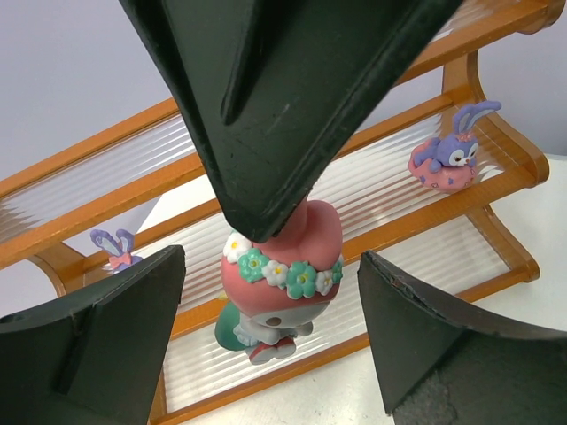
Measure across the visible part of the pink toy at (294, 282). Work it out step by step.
Real size ≈ 3.9 cm
Opposite edges: (222, 276), (337, 287)
Size in the image = √((337 - 222)² + (287 - 276)²) = 116 px
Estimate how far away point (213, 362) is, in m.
0.46
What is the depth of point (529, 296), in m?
0.40
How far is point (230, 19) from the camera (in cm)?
6.1
